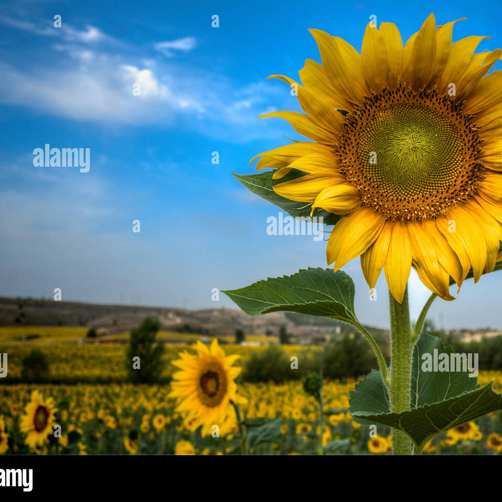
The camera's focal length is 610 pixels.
How far back from the lens is the sunflower stem at (400, 369)?
499 mm
I'm wondering whether the sunflower center disc at (410, 153) is less wide than 67 mm.
No
Depth of the sunflower at (415, 155) from the viewer?
521 mm
